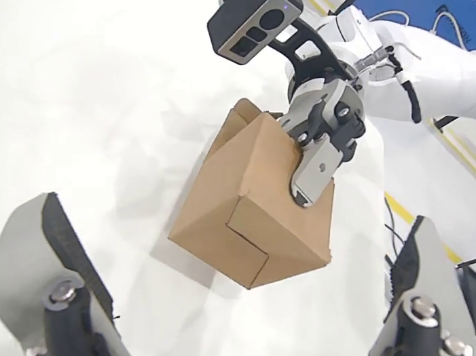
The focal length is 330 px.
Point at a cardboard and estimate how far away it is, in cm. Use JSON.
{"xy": [239, 220], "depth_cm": 19.5}
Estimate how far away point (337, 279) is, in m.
0.402
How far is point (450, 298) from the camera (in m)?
0.088
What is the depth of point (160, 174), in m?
0.302
